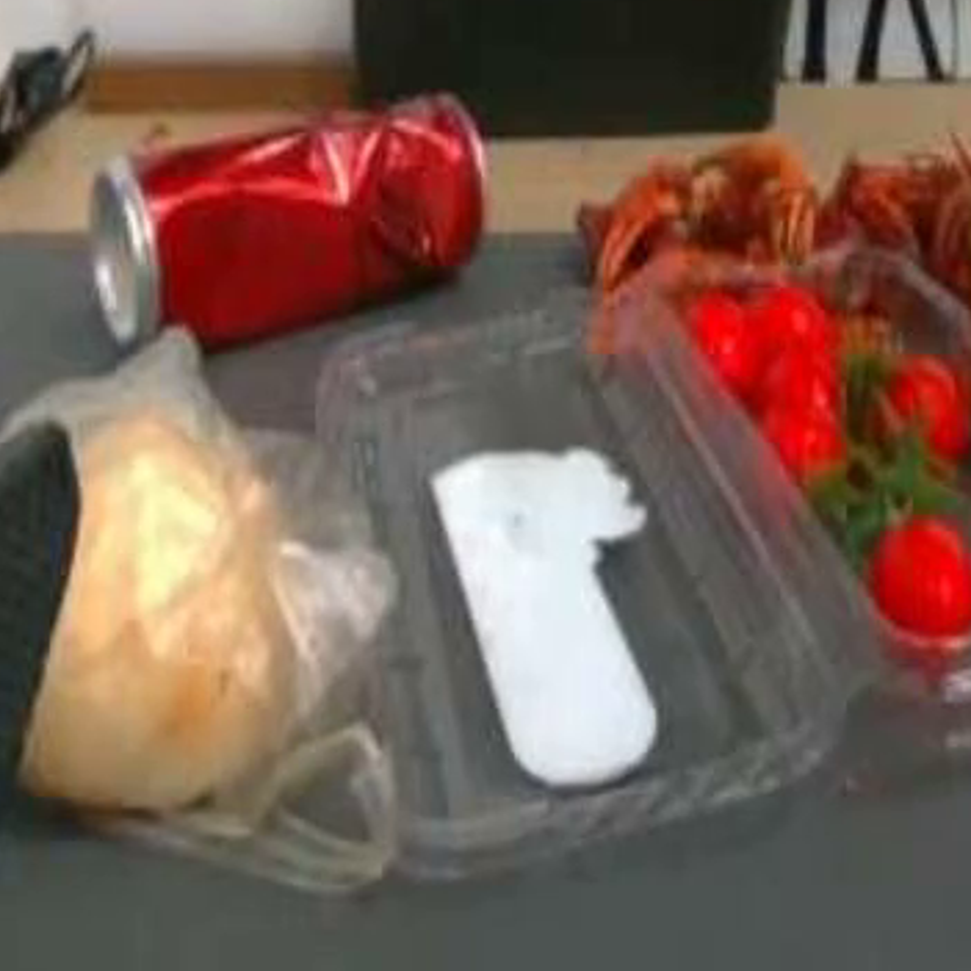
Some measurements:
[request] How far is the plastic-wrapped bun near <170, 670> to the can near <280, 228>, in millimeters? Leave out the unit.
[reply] 224
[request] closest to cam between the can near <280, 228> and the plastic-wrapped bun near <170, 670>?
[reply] plastic-wrapped bun
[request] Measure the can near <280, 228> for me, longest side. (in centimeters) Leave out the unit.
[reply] 14.7
